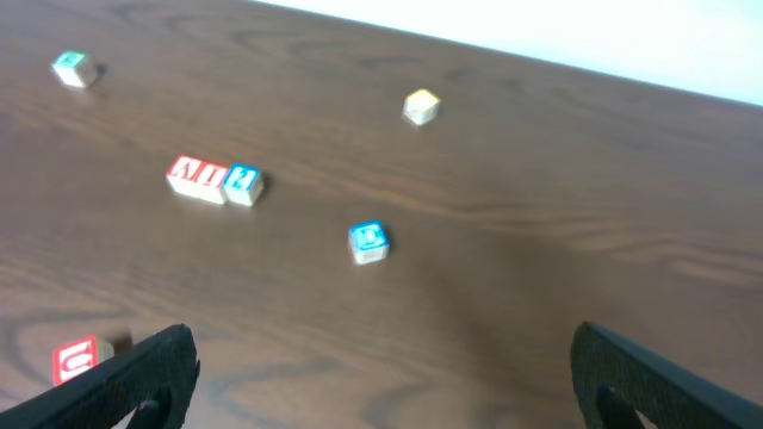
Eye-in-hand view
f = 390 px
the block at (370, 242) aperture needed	3.7 cm
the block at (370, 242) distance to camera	38.5 cm
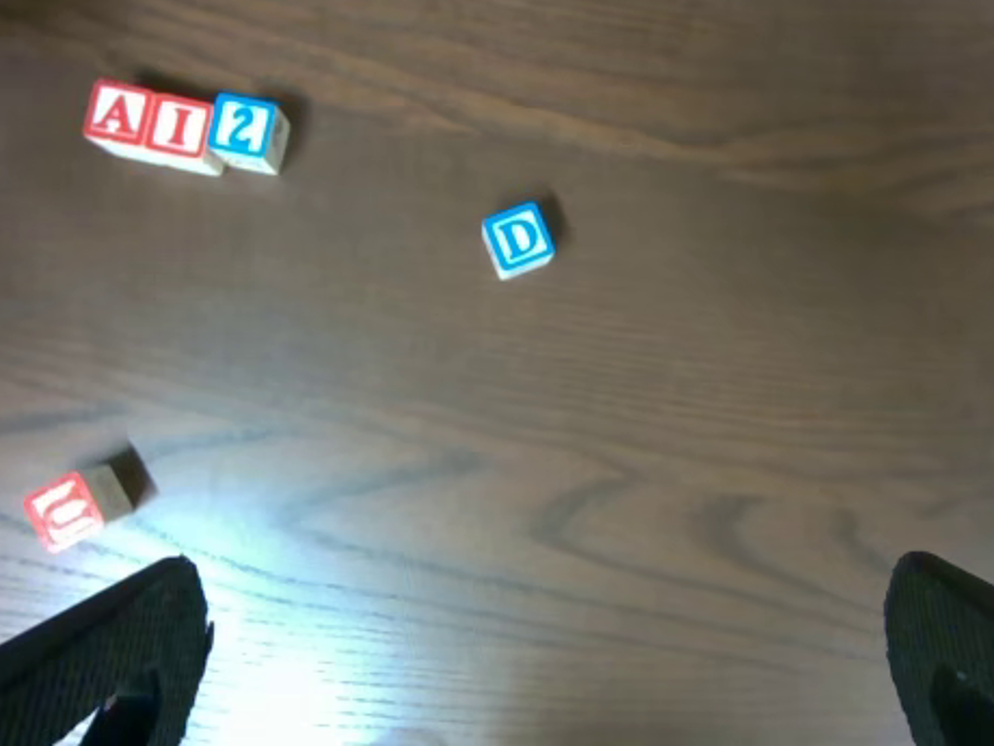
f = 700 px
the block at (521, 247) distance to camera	36.5 cm
